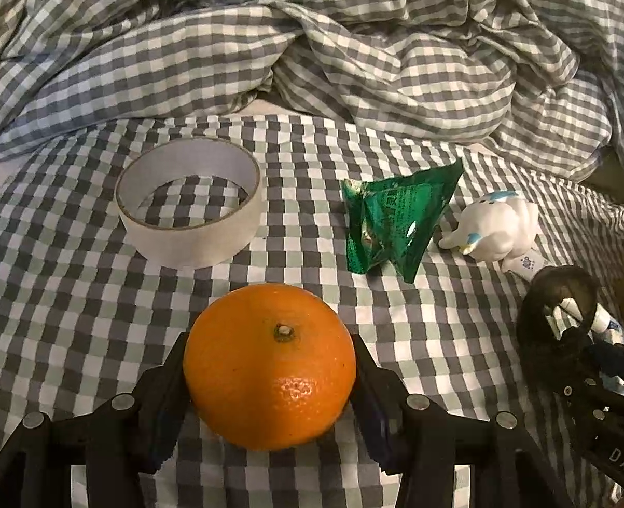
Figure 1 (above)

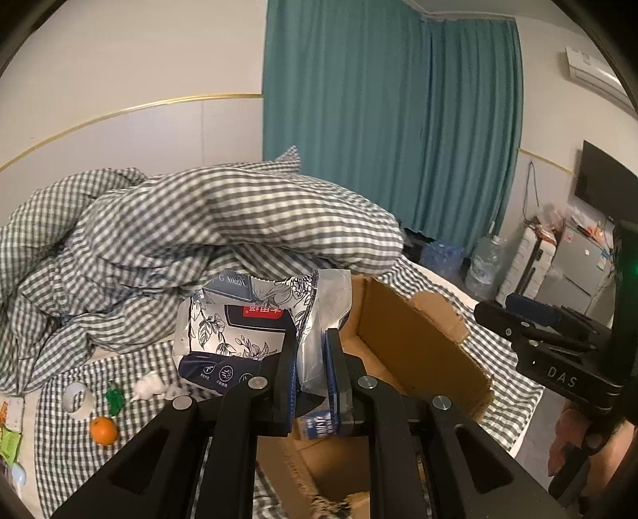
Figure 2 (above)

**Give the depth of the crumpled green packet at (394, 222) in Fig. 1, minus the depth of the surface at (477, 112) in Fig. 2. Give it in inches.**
-48.3

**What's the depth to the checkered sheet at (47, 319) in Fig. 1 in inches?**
4.5

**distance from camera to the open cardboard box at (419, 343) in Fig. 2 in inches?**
13.2

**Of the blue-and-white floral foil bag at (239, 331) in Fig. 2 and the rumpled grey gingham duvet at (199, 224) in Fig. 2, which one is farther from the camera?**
rumpled grey gingham duvet

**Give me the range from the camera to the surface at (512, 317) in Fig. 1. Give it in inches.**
6.9

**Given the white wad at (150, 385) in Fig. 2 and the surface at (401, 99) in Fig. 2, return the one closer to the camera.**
white wad at (150, 385) in Fig. 2

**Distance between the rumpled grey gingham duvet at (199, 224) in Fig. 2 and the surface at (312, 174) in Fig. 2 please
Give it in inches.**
51.9

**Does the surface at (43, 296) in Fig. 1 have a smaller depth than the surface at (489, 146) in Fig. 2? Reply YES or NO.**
YES

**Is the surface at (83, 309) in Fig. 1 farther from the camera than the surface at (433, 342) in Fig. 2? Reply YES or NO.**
NO

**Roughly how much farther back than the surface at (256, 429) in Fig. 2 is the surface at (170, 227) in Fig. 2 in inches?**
11.7

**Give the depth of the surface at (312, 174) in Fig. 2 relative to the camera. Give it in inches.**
61.3

